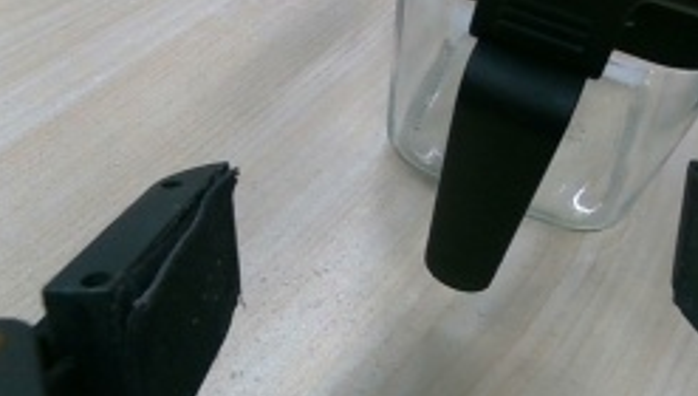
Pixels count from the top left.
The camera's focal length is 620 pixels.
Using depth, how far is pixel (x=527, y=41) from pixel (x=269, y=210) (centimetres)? 9.6 cm.
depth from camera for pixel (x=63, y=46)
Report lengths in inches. 7.9 in.
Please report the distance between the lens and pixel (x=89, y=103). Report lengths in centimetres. 18.8 cm.
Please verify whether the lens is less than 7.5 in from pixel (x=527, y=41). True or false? True.
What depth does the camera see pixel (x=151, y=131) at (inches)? 7.2 in.
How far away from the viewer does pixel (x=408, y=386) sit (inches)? 5.7 in.
